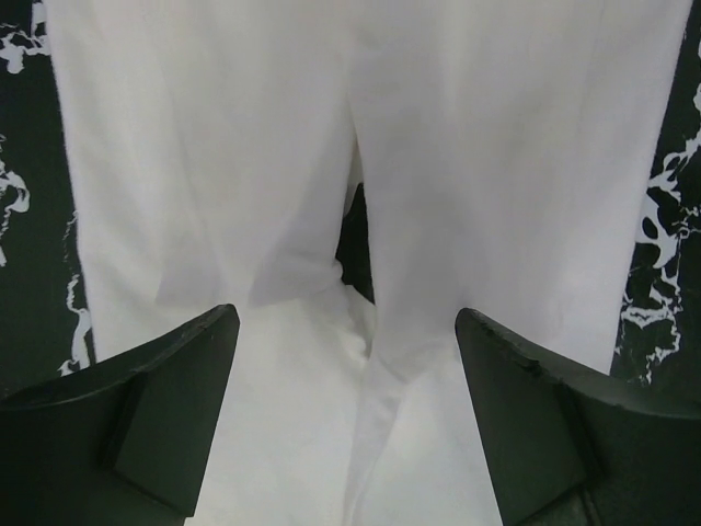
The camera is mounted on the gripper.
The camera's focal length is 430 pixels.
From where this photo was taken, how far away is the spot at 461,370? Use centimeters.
18.4
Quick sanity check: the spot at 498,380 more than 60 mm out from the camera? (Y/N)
Y
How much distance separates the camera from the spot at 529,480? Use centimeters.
9.2
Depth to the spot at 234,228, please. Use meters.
0.180
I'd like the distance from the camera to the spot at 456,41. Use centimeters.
15.6
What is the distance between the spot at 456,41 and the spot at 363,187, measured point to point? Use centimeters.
6.4
